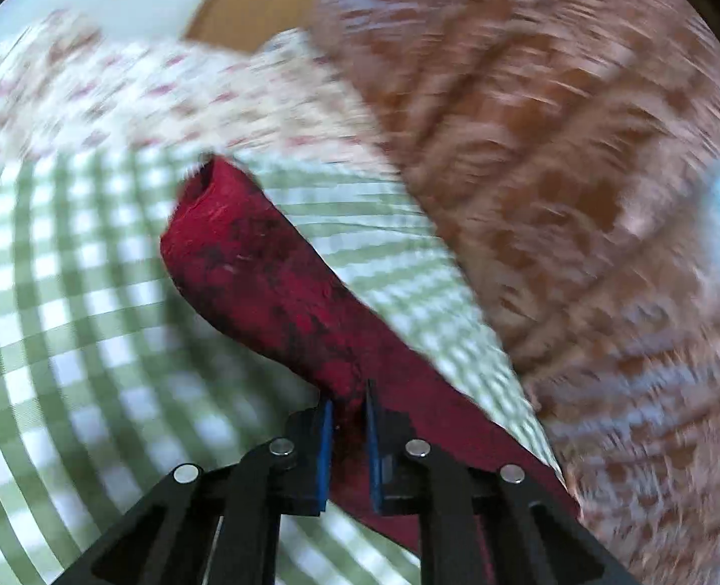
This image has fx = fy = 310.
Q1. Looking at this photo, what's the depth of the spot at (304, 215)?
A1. About 9.8 inches from the camera.

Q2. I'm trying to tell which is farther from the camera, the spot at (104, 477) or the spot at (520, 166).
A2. Probably the spot at (520, 166).

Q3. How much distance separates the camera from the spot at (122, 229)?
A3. Its depth is about 5.4 inches.

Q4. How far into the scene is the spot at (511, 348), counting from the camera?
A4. Somewhere near 15.8 inches.

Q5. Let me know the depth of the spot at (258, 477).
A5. Its depth is about 2.3 inches.

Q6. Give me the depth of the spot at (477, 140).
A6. Close to 13.3 inches.

